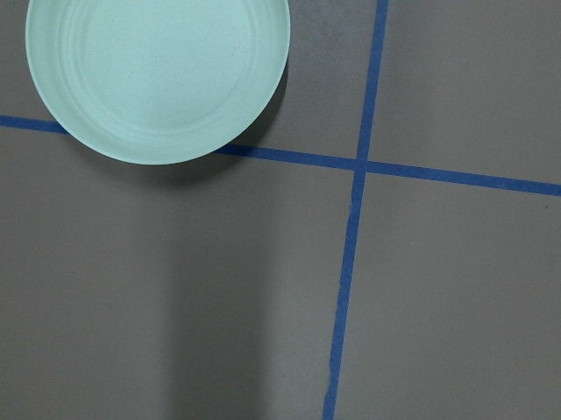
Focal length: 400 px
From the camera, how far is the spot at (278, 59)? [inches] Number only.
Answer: 13.4
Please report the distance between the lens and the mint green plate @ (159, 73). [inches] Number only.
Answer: 14.4
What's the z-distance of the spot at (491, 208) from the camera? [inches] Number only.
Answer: 13.9
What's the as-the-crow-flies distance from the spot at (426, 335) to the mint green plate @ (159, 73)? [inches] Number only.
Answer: 13.2
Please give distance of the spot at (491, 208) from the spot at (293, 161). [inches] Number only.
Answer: 7.0
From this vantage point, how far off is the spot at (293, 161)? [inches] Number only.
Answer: 14.3
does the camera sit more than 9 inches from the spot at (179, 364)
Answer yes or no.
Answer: Yes
